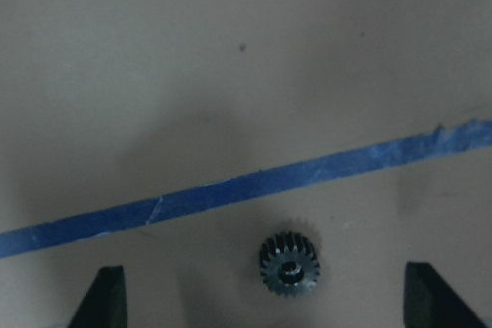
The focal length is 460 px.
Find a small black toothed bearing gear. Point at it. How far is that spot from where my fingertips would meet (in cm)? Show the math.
Where the fingertips would meet: pixel (261, 274), depth ≈ 16.0 cm
Small black toothed bearing gear: pixel (288, 261), depth ≈ 17.0 cm
Forward = object depth − fingertip depth = 17.0 − 16.0 = 1.0 cm
Right of the fingertips ≈ 1.1 cm
Down from the fingertips ≈ -0.2 cm
Total distance = √(forward² + right² + down²) = √(1.0² + 1.1² + (-0.2)²) = 1.5 cm
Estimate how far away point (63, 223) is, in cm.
17.4
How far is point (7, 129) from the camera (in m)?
0.166
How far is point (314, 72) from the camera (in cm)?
16.0
